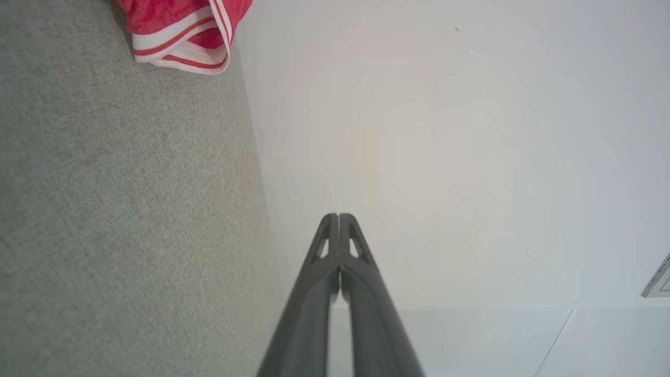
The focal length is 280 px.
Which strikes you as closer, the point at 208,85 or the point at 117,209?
the point at 117,209

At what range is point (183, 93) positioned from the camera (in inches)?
8.62

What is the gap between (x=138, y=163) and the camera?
0.174 metres

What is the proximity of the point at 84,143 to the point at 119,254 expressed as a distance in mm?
65

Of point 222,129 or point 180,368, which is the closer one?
point 180,368

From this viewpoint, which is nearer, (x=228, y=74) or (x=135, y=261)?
(x=135, y=261)

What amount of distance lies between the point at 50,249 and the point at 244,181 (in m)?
0.226

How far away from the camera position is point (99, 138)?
0.148 metres

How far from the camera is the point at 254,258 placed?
0.369 meters

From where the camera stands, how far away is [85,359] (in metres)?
0.142

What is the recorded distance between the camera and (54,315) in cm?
12.7

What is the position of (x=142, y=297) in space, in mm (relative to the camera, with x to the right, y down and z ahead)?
(-122, 69, 178)

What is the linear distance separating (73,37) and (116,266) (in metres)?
0.123

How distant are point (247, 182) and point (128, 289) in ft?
0.658

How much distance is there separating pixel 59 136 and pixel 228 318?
232 millimetres

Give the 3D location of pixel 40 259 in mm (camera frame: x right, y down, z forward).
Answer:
(-130, 31, 121)

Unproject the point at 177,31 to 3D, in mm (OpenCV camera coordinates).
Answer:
(-101, -101, 171)

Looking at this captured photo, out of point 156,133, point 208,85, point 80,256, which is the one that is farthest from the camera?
point 208,85

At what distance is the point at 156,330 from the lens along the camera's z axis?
0.191 metres

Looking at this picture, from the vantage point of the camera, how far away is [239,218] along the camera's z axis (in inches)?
12.69

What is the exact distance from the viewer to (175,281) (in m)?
0.209

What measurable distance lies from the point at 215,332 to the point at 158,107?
0.207 metres

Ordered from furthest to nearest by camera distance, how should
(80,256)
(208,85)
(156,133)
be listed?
1. (208,85)
2. (156,133)
3. (80,256)
